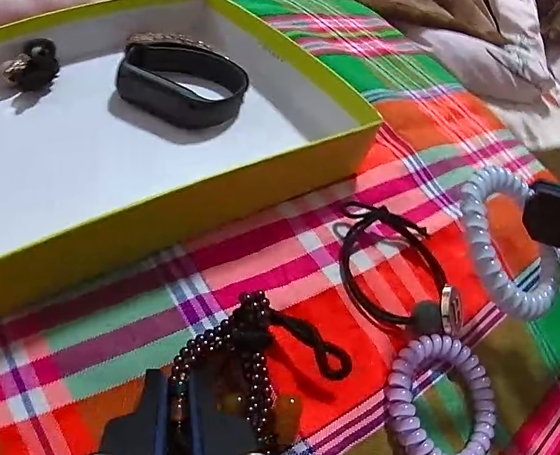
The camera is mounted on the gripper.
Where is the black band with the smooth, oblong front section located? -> In the shallow box
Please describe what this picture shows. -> The picture shows a robot gripper or hand-held gripper above a colourful plaid cloth on which lie a beaded item, a dark cord bracelet, coiled bands and a shallow box holding further small items.
how much behind the yellow-rimmed tray near (326,143) is the spot at (157,125)
I need it in meters. Answer in JSON. -> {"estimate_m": 0.025}
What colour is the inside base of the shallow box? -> The inside base of the box is white.
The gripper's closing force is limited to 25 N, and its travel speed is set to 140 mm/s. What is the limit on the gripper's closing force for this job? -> The gripper's closing force is limited to 25 N.
